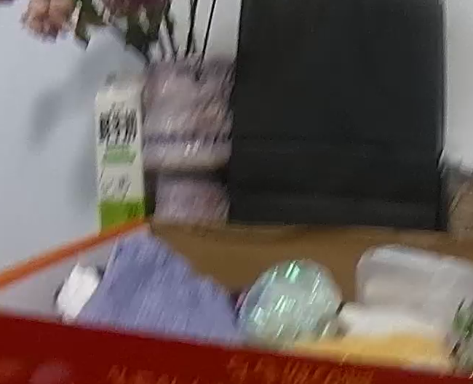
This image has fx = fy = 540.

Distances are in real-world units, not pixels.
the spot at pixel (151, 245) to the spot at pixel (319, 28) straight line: 378 mm.
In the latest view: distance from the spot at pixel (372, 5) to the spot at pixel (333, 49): 72 mm.
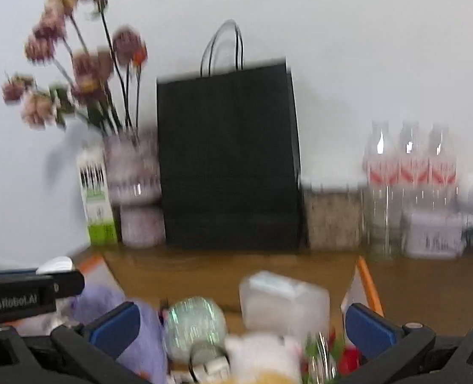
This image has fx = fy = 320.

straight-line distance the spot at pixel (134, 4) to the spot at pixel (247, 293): 712 mm.
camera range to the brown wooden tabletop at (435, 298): 335 mm.
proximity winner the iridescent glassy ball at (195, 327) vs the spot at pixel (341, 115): The iridescent glassy ball at (195, 327).
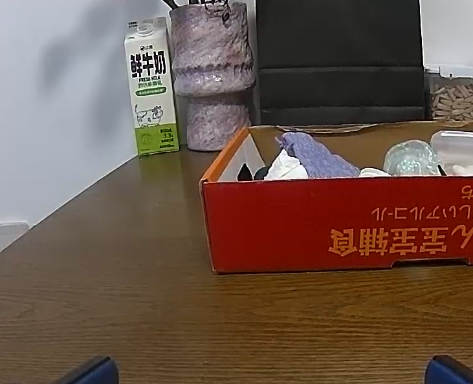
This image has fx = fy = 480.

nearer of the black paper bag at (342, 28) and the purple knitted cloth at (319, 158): The purple knitted cloth.
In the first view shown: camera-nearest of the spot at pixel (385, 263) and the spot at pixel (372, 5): The spot at pixel (385, 263).
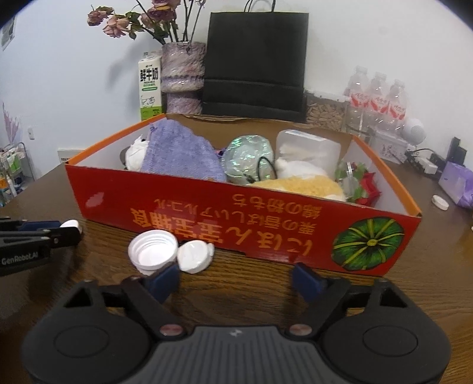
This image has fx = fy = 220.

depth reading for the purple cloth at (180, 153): 238 mm.
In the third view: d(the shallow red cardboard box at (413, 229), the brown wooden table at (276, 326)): 120 mm.
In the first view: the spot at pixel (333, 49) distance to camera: 623 mm.
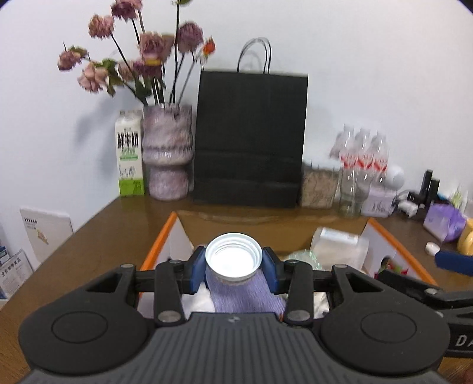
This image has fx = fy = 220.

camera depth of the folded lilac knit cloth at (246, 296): 206 mm.
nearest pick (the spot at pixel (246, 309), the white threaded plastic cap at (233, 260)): The white threaded plastic cap at (233, 260).
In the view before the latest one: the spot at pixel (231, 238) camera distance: 173 mm.
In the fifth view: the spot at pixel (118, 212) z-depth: 474 mm.
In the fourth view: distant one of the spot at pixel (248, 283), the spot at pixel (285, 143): The spot at pixel (285, 143).
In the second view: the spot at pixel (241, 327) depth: 333 mm.
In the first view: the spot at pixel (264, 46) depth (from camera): 661 mm.
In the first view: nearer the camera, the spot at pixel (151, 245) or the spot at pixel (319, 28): The spot at pixel (151, 245).
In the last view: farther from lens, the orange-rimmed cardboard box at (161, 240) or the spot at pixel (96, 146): The spot at pixel (96, 146).
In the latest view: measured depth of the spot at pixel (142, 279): 90 mm.
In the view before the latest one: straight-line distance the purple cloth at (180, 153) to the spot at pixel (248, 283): 159 mm.
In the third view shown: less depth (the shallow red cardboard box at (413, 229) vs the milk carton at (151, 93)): The shallow red cardboard box.
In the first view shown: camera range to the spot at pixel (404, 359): 219 mm.
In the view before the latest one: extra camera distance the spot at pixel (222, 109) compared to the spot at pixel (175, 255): 360 mm.
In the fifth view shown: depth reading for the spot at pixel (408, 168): 606 mm.
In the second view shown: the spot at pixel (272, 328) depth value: 278 mm.
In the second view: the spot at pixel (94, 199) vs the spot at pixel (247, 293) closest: The spot at pixel (247, 293).
